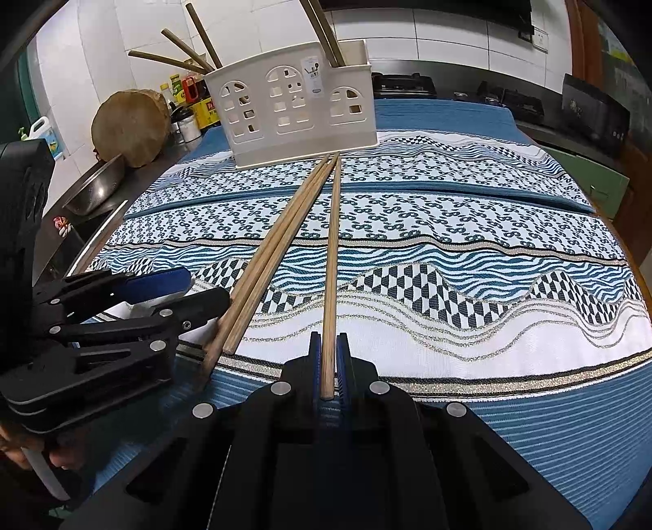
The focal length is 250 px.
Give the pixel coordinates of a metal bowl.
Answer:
(93,187)

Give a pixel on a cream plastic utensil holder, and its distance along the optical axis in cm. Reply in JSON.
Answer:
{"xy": [297, 102], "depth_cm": 23.0}

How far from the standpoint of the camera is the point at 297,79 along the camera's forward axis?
207mm

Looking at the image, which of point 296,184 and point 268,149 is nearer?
point 296,184

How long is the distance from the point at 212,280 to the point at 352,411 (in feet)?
0.497

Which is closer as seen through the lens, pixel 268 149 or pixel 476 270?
pixel 476 270

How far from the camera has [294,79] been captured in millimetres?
206

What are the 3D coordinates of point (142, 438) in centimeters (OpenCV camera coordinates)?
(-11.8, 10.4, 10.4)

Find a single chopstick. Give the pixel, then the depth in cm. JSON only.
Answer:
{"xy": [331, 252], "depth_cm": 17.4}

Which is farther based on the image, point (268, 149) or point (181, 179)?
point (181, 179)

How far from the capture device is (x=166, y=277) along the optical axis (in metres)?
0.154

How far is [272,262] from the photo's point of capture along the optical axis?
0.173 metres

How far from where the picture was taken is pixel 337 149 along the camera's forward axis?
0.905 ft

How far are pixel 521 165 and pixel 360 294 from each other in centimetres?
27.6

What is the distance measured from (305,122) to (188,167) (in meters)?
0.259

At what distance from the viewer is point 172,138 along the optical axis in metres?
0.660

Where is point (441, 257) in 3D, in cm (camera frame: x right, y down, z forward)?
(7.8, -1.3, 15.4)

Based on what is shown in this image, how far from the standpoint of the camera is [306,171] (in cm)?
25.7

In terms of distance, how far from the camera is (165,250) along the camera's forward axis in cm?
21.7

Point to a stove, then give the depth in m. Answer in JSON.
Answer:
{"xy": [403, 81], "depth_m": 0.589}

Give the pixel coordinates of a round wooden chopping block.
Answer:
(131, 126)

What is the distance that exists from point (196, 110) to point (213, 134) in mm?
308
